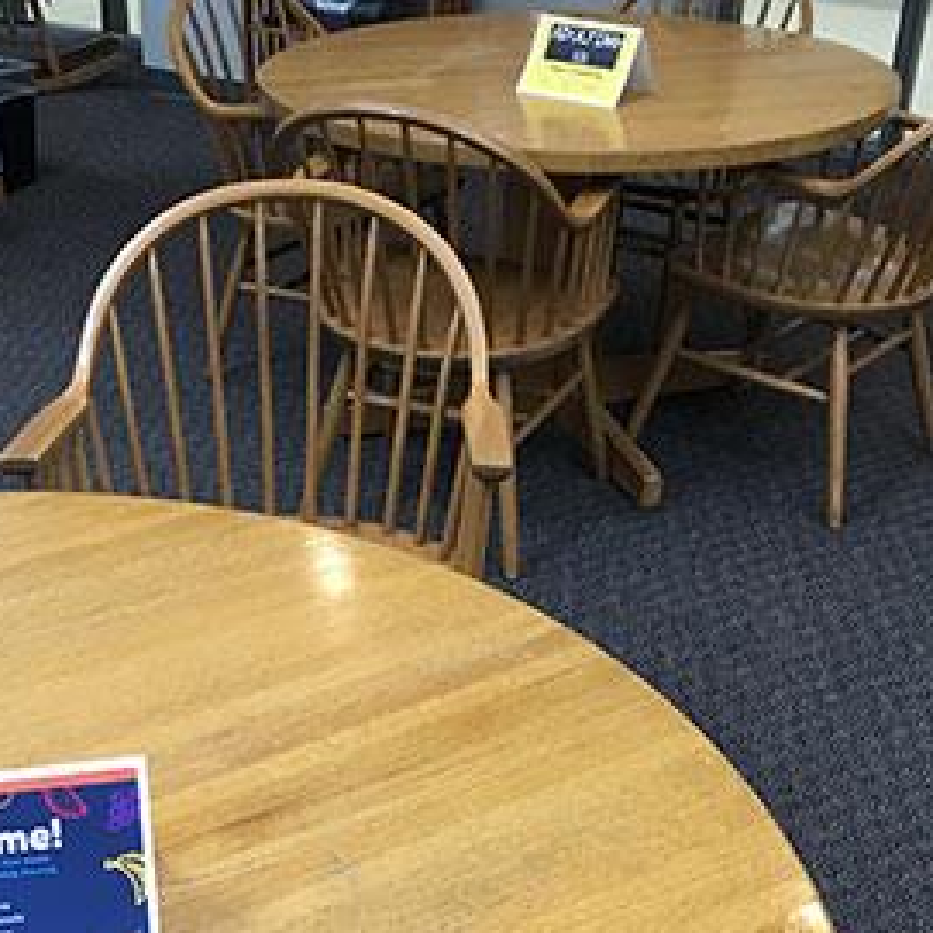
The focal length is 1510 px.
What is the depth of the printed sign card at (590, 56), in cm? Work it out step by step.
Endpoints: (518, 76), (649, 75)
Real size ≈ 24.1 cm
Size in the image = √((649 − 518)² + (76 − 75)²) = 131 px
Depth = focal length × real size / size in the image = 1510 × 24.1 / 131 = 277.8 cm
